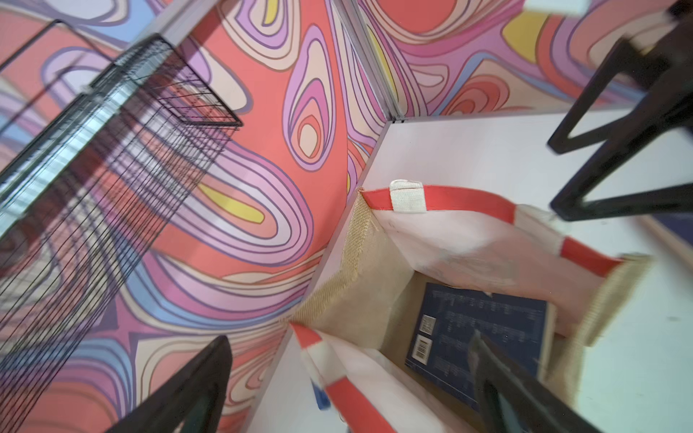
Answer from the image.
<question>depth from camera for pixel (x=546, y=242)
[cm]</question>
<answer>19.8 centimeters</answer>
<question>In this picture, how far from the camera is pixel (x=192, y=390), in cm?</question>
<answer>7.4 centimeters</answer>
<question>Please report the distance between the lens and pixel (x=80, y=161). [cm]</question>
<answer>29.0 centimeters</answer>
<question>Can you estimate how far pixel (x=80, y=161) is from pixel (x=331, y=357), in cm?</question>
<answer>36.4 centimeters</answer>
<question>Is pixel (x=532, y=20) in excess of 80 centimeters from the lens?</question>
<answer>no</answer>
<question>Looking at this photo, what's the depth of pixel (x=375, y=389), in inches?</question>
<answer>8.8 inches</answer>
